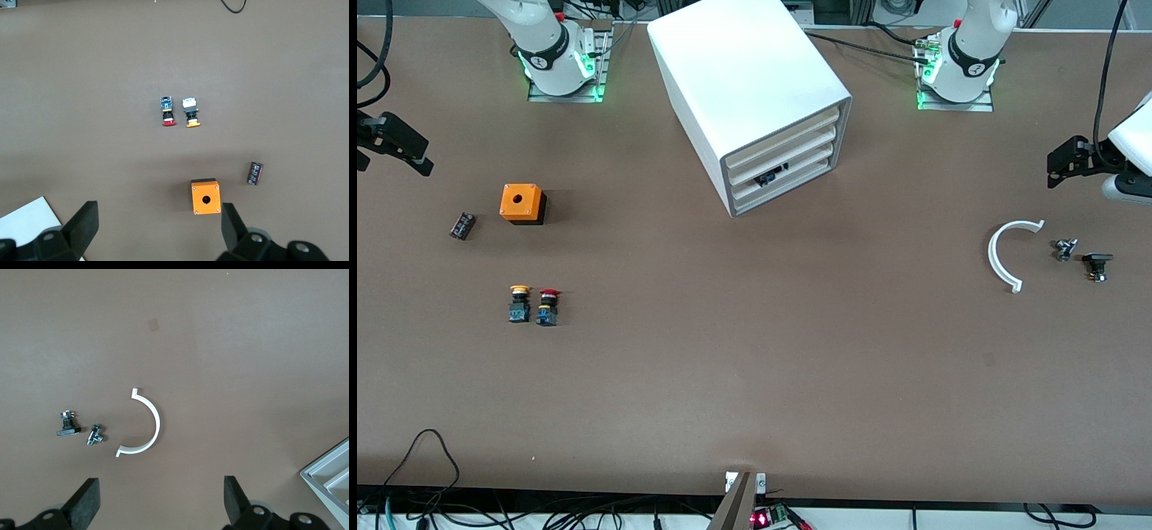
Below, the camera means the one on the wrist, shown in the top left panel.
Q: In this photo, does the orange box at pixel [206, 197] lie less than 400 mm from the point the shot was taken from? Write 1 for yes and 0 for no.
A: 0
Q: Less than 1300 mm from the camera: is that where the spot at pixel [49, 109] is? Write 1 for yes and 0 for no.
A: 1
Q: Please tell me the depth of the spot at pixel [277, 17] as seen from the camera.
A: 576 mm
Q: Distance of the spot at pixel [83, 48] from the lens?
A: 603 mm
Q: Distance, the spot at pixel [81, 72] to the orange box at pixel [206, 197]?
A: 503 mm
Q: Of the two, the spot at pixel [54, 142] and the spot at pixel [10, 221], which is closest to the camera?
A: the spot at pixel [10, 221]
